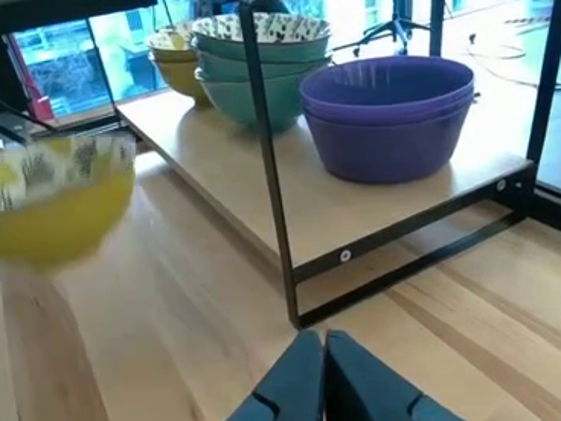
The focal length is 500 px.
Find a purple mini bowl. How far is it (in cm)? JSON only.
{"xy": [400, 153], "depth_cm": 31.1}
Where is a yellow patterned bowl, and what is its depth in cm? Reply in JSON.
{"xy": [58, 211], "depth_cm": 25.4}
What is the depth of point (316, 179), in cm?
35.7
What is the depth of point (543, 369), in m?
0.252
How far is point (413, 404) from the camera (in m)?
0.071
